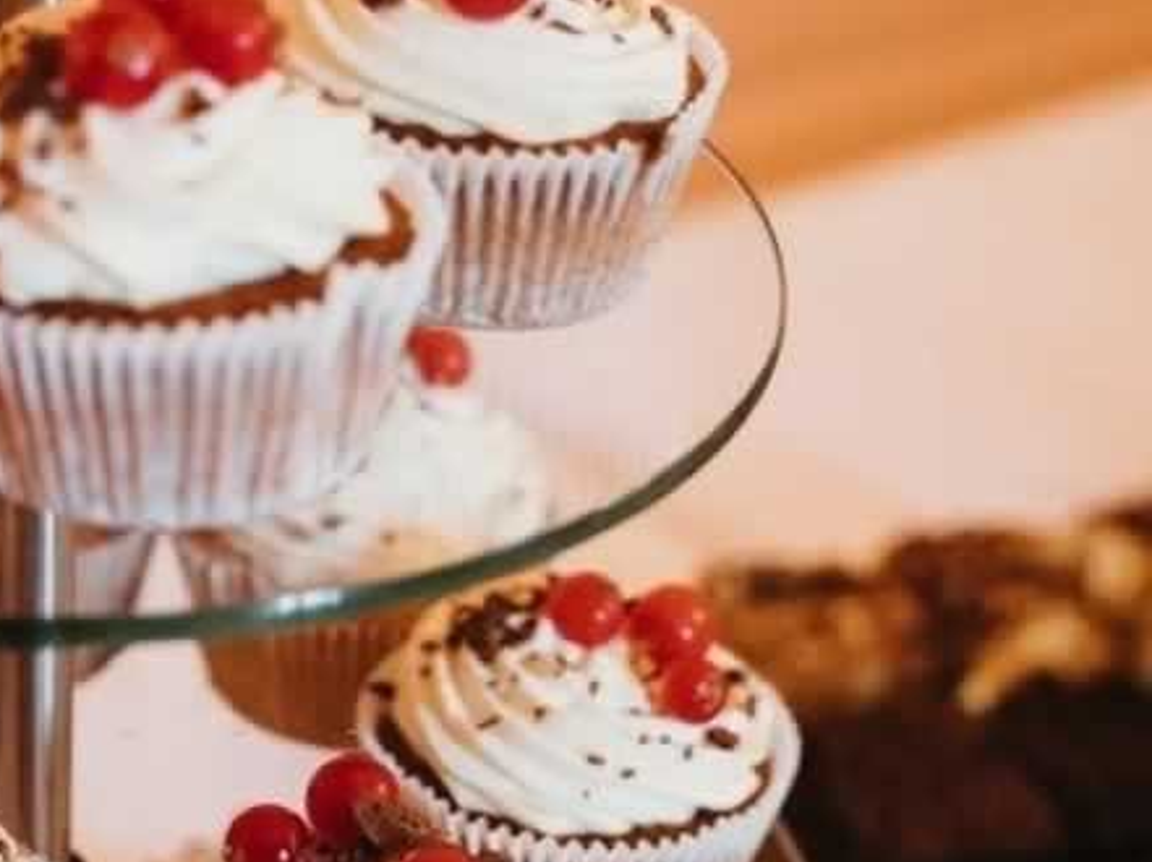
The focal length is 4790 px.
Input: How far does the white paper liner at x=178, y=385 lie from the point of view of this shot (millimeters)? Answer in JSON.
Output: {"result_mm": 588}
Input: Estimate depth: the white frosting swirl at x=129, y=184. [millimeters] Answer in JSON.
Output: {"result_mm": 580}
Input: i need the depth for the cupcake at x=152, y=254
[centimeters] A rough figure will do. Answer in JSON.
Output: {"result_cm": 58}
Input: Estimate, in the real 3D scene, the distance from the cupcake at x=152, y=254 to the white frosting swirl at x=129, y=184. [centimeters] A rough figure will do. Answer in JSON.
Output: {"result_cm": 1}
